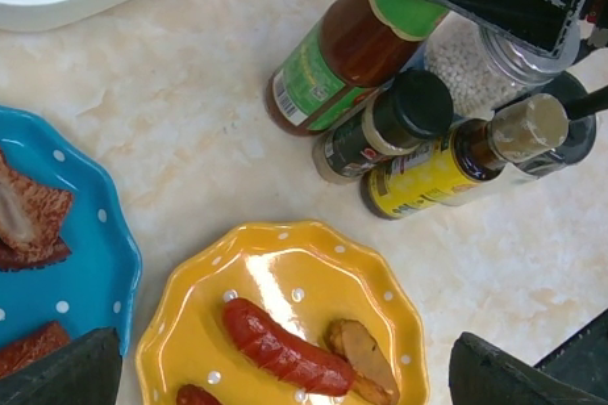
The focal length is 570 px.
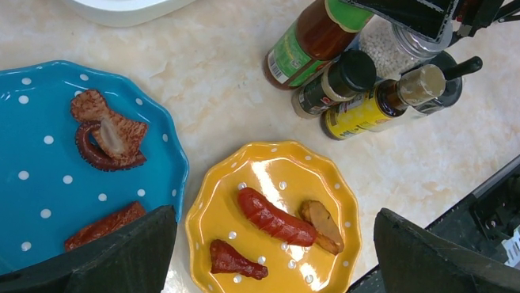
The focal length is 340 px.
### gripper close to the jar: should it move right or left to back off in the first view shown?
left

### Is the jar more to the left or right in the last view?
right

